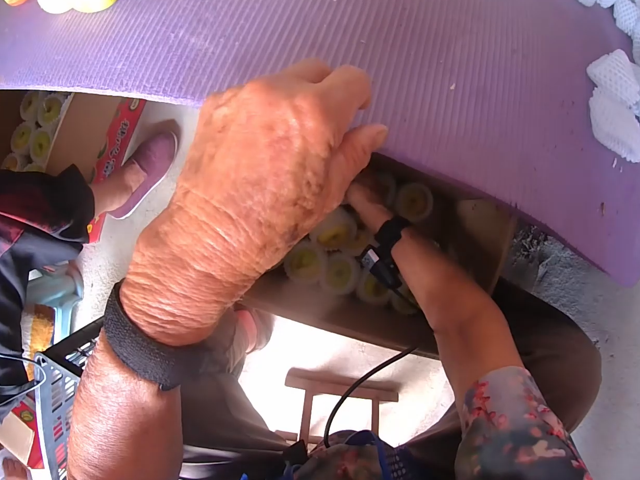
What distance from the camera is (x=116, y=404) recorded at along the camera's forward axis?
0.127 metres

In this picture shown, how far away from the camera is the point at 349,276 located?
0.600 meters

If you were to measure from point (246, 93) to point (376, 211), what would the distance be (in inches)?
13.31

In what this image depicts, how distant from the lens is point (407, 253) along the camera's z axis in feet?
1.239

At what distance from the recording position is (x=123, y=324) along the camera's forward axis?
122mm

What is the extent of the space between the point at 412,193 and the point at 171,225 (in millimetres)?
538

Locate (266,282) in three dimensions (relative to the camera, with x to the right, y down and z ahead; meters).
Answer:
(-0.102, 0.080, 0.599)

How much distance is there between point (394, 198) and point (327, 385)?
420 millimetres

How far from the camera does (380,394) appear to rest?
0.652m

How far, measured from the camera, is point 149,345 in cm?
11.9

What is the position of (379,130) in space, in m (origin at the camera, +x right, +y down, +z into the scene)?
(0.032, -0.057, 0.159)

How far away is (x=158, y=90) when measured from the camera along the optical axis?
0.213 meters

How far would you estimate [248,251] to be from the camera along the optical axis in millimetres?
126

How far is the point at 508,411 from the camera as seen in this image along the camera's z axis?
17.7 cm

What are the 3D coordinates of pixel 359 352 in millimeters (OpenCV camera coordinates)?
(90, 249, 682)

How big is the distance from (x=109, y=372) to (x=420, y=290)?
317 mm
